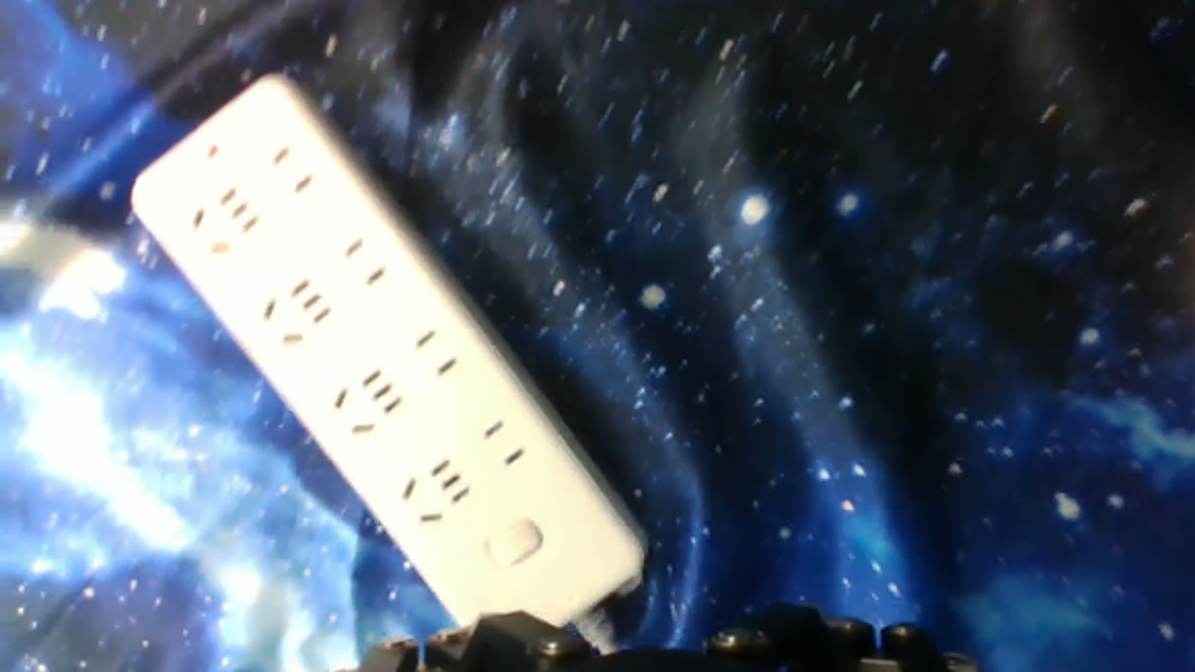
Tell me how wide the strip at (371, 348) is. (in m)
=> About 0.077 meters
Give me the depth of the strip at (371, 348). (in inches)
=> About 13.5 inches
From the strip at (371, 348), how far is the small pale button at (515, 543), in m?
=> About 0.090 meters
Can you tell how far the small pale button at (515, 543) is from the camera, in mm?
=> About 347 millimeters
